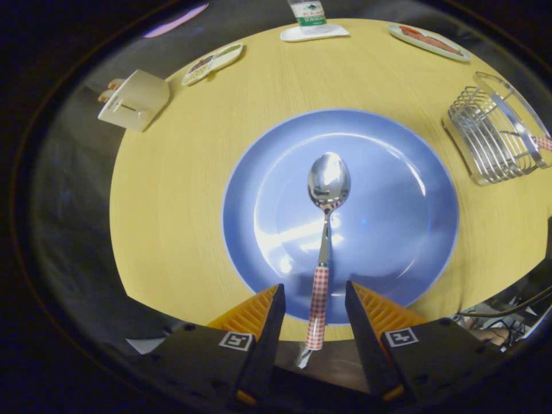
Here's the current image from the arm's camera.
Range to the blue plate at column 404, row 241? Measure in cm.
Approx. 13.4 cm.
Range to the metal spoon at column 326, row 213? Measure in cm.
Approx. 16.3 cm.
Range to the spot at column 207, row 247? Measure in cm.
Approx. 21.8 cm.
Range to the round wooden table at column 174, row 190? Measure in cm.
Approx. 25.8 cm.
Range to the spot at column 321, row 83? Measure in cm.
Approx. 19.4 cm.
